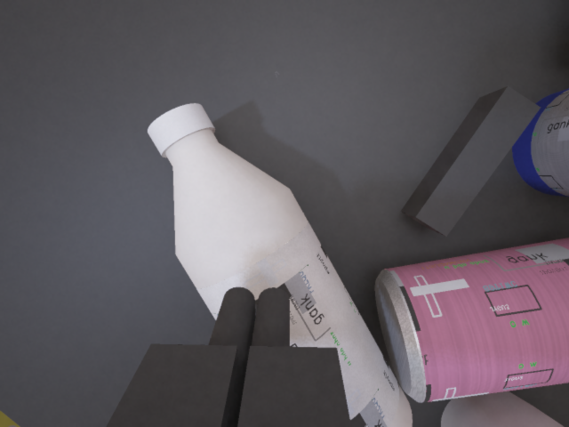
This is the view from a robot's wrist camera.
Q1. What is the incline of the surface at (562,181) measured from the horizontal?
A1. 90 deg

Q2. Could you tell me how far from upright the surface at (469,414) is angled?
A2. 12 deg

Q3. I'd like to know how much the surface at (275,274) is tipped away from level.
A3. 22 deg

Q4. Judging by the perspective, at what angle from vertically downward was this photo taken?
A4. 8 deg

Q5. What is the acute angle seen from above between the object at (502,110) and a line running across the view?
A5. 58 deg

